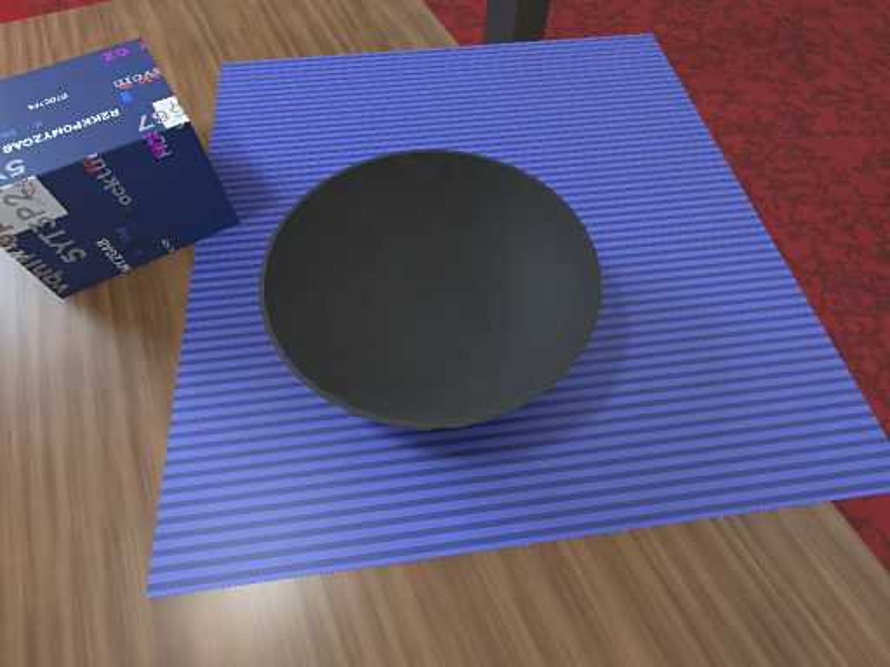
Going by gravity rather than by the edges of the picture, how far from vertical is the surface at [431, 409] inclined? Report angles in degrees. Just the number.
45
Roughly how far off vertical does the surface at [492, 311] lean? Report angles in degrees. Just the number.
85
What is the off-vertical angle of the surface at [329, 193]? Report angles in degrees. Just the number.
19
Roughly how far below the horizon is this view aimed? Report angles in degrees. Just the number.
60
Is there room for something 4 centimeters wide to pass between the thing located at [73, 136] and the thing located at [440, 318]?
yes
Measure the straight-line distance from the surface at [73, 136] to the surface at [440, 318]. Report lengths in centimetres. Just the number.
24
